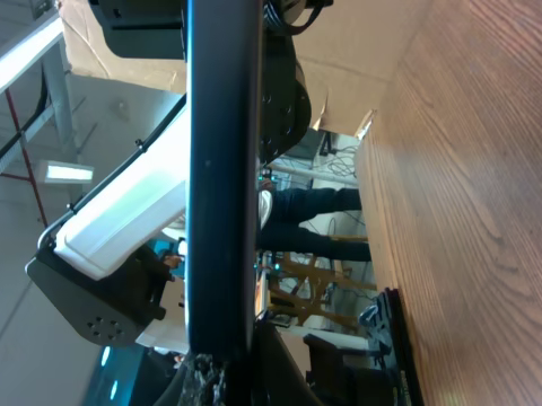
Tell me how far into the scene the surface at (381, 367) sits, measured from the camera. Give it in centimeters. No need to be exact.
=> 51 centimeters.
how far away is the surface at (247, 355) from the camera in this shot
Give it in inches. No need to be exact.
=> 3 inches.
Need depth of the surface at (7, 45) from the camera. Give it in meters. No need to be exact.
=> 2.82 meters.
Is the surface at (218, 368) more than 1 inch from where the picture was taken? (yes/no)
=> Yes.
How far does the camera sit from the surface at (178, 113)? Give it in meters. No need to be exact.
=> 0.27 meters.
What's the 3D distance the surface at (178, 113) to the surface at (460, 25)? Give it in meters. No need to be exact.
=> 0.47 meters.
